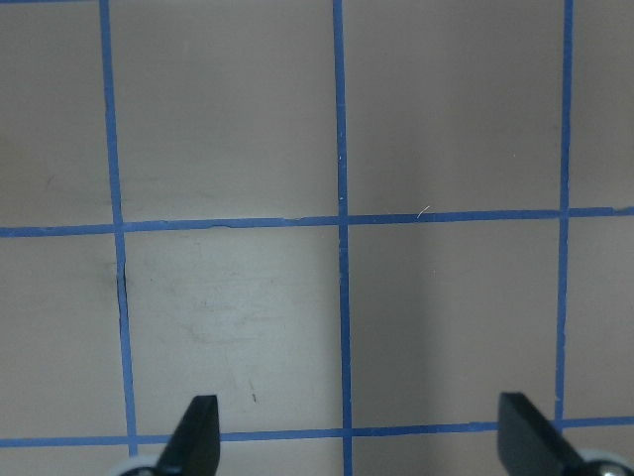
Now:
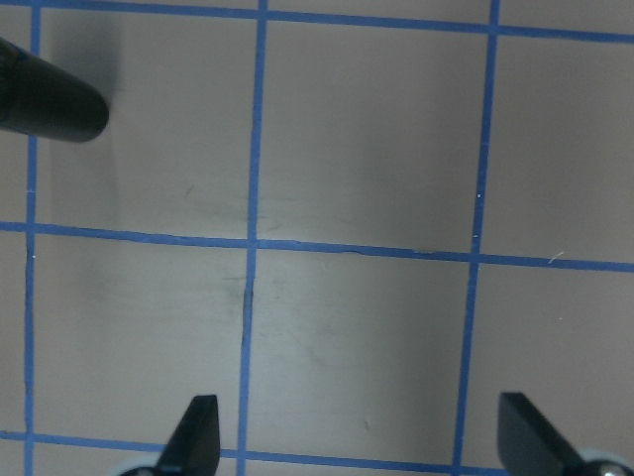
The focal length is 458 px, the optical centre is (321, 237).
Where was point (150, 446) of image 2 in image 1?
[44, 441]
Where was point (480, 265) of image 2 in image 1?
[350, 226]
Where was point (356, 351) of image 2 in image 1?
[236, 325]
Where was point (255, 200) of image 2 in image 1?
[116, 184]
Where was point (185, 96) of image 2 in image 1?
[34, 85]
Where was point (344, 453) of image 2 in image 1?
[236, 428]
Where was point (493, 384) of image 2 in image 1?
[375, 344]
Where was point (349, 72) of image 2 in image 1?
[196, 46]
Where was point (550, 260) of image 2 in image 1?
[417, 215]
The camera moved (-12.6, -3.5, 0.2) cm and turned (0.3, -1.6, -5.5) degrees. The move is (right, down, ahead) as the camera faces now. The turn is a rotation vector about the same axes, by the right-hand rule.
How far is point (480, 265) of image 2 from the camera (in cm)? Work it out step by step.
Match in image 1: (350, 226)
Lens distortion: small
Without the rotation = (350, 226) rotated by (-0.3, 1.6, 5.5) degrees = (364, 232)
Parallax in x = 364 − 480 = -116 px
Pixels from centre = 364 − 321 = 43 px
Depth = (focal length × move right − pixels from centre × move ahead) ÷ parallax = (458 × (-12.6) − 43 × 0.2) ÷ (-116) = (-5770.8 − 8.6) ÷ (-116) = -5779.4 ÷ (-116) = 49.8 cm
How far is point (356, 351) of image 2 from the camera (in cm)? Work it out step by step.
Match in image 1: (236, 325)
Lens distortion: small
Without the rotation = (236, 325) rotated by (-0.3, 1.6, 5.5) degrees = (241, 319)
Parallax in x = 241 − 356 = -115 px
Pixels from centre = 241 − 321 = -80 px
Depth = (focal length × move right − pixels from centre × move ahead) ÷ parallax = (458 × (-12.6) − (-80) × 0.2) ÷ (-115) = (-5770.8 − (-16)) ÷ (-115) = -5754.8 ÷ (-115) = 50.0 cm
